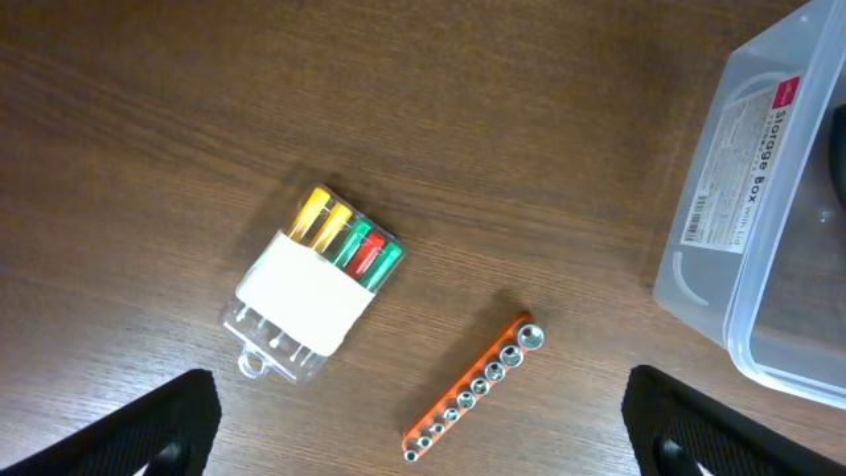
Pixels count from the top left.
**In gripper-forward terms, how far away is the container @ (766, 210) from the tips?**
8.8 cm

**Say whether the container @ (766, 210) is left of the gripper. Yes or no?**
no

